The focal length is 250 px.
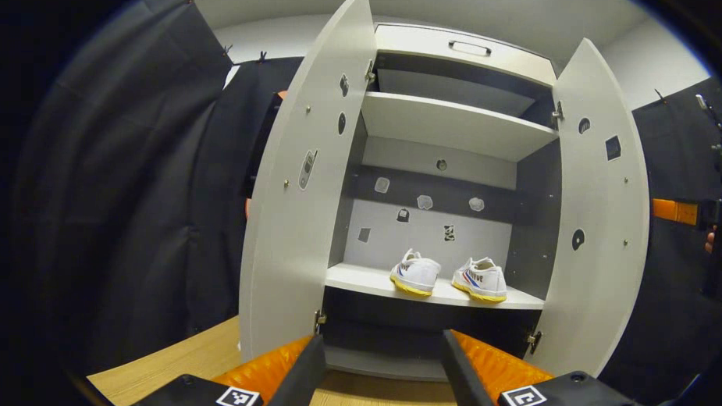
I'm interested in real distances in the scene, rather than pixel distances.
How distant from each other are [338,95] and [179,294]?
892 mm

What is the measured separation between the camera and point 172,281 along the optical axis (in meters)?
0.652

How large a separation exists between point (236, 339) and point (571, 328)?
87.9 centimetres

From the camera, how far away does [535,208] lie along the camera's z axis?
533 mm

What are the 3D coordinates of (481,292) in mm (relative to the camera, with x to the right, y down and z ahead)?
(212, 178, 379)

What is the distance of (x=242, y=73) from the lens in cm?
93.1

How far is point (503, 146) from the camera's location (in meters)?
0.607

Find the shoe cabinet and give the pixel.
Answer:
(457, 122)

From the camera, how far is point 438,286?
0.527m

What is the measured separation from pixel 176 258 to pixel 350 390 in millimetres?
735

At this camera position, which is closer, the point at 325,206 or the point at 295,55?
the point at 325,206

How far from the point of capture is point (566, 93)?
37.7 centimetres

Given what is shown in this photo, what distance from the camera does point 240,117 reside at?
2.953 feet

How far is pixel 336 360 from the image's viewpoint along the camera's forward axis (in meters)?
0.443

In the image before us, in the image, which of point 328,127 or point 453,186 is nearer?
point 328,127

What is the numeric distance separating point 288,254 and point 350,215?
17.97 inches

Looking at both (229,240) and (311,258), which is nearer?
(311,258)

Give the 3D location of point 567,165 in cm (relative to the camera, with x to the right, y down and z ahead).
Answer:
(43.7, -10.4, 39.8)
